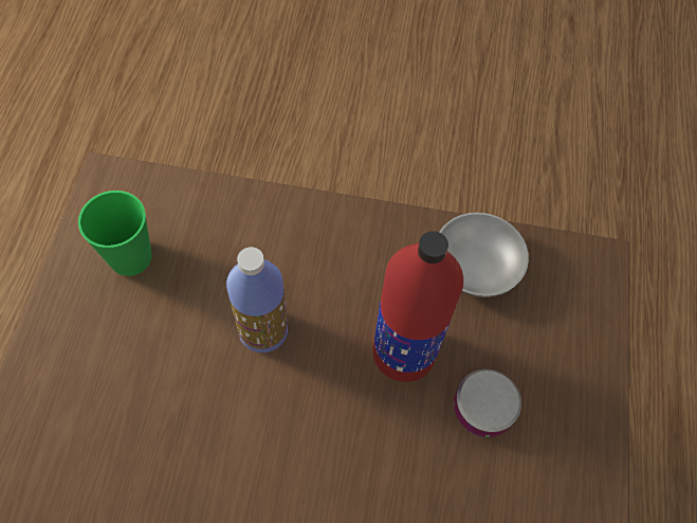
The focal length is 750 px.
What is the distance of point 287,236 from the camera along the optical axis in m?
1.128

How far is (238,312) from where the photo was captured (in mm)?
939

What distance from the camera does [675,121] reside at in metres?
2.042

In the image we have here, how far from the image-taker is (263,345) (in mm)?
1019

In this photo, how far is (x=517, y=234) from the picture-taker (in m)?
1.096

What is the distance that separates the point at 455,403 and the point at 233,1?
5.231 feet

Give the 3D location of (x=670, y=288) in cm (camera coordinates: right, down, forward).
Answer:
(76.7, 6.4, 180.8)

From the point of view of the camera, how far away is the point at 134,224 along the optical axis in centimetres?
108.1

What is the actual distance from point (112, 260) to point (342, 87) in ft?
3.841

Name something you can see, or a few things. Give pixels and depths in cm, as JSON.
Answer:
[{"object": "cup", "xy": [116, 227], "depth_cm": 108.3}, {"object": "can", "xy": [487, 402], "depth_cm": 98.4}, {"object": "bottle", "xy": [258, 302], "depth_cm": 90.5}]

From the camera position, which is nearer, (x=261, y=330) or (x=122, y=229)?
(x=261, y=330)

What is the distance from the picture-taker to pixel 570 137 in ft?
6.581

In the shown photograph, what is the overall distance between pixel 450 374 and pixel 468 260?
0.178 metres

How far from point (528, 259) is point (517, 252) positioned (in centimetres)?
2.9

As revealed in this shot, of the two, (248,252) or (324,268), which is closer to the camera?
(248,252)

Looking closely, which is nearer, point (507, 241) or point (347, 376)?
point (347, 376)

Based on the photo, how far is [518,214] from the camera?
1.890 m

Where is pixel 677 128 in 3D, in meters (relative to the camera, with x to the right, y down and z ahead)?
(0.881, -0.356, 2.030)
